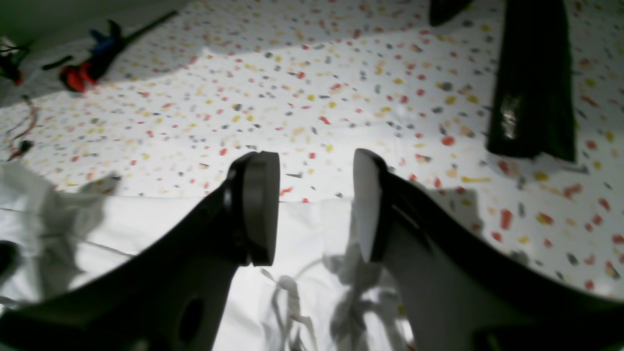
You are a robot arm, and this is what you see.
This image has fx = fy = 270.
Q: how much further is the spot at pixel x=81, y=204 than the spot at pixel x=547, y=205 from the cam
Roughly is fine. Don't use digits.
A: five inches
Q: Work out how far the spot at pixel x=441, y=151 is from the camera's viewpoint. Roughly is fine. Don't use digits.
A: thirteen inches
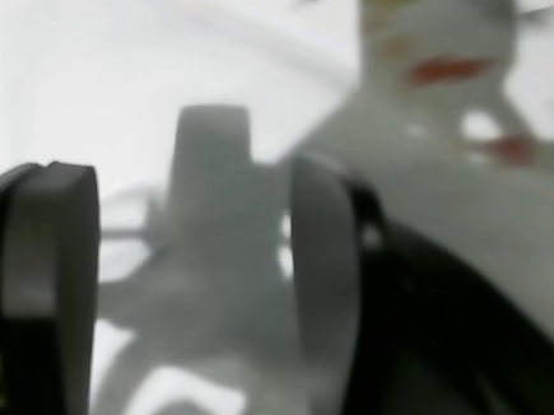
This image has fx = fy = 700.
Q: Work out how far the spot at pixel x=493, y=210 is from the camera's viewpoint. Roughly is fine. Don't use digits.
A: nine inches
